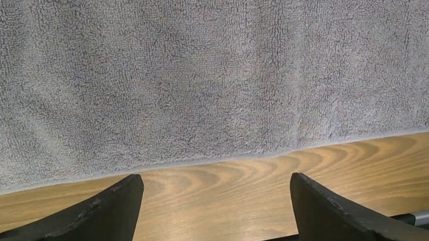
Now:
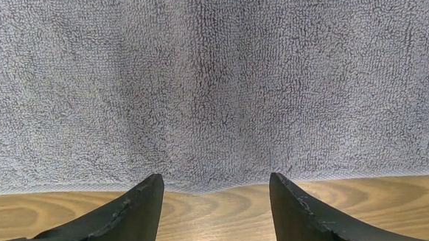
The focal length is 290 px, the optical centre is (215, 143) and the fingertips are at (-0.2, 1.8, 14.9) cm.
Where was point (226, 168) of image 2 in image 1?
[288, 137]
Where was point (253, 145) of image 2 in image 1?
[306, 119]
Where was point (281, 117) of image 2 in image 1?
[327, 97]
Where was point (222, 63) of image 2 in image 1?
[291, 59]
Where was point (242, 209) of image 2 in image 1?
[293, 168]
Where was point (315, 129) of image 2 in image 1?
[347, 105]
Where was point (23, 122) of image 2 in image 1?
[133, 113]
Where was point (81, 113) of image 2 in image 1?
[181, 103]
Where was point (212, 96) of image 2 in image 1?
[283, 83]
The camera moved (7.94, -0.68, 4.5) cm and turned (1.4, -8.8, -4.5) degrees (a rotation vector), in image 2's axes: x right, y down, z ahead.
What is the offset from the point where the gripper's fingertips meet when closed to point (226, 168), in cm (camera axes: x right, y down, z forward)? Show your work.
Match in image 1: (288, 137)
Lens distortion: small
Corrected for the turn = (288, 137) rotated by (-1.4, 8.8, 4.5) degrees = (338, 152)
Disparity in x = 338 - 226 = 112 px
Pixels from centre = 338 - 215 = 123 px
Depth = (focal length * move right - pixels from centre * move ahead) / disparity = (290 * 7.94 - 123 * 4.5) / 112 = (2302.6 - 553.5) / 112 = 1749.1 / 112 = 15.6 cm
Right of the camera = (x - centre x) * depth / focal length = (226 - 215) * 15.6 / 290 = 0.6 cm
Down from the camera = (y - centre y) * depth / focal length = (168 - 143) * 15.6 / 290 = 1.3 cm
From the fingertips = (right, down, depth) - fingertips = (0.6, 1.3, 15.6) - (-0.2, 1.8, 14.9) = (0.8, -0.5, 0.7) cm
Would the fingertips close on that exact spot? maybe
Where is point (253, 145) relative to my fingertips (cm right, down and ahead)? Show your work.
Match in image 1: (306, 119)
Lens distortion: small
Corrected for the turn = (306, 119) rotated by (-1.4, 8.8, 4.5) degrees = (359, 134)
Disparity in x = 359 - 253 = 106 px
Pixels from centre = 359 - 215 = 144 px
Depth = (focal length * move right - pixels from centre * move ahead) / disparity = (290 * 7.94 - 144 * 4.5) / 106 = (2302.6 - 648) / 106 = 1654.6 / 106 = 15.6 cm
Right of the camera = (x - centre x) * depth / focal length = (253 - 215) * 15.6 / 290 = 2.0 cm
Down from the camera = (y - centre y) * depth / focal length = (145 - 143) * 15.6 / 290 = 0.1 cm
From the fingertips = (right, down, depth) - fingertips = (2.0, 0.1, 15.6) - (-0.2, 1.8, 14.9) = (2.2, -1.7, 0.7) cm
Would the fingertips close on that exact spot? no
